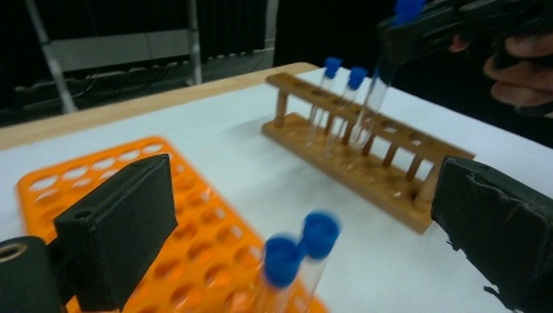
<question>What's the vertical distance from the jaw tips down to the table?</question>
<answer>0.145 meters</answer>
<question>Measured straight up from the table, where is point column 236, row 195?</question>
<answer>0.000 meters</answer>
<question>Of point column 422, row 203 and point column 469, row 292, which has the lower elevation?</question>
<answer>point column 469, row 292</answer>
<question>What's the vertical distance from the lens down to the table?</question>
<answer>0.218 meters</answer>
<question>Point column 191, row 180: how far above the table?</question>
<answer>0.047 meters</answer>
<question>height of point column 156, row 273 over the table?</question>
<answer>0.047 meters</answer>
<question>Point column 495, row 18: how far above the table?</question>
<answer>0.197 meters</answer>
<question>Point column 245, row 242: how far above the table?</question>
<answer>0.049 meters</answer>
